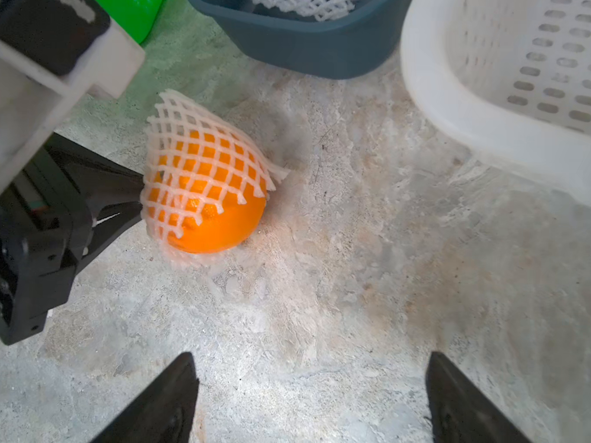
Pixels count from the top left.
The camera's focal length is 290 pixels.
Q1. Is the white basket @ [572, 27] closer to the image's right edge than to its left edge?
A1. Yes.

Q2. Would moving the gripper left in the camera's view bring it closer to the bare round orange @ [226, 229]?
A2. Yes.

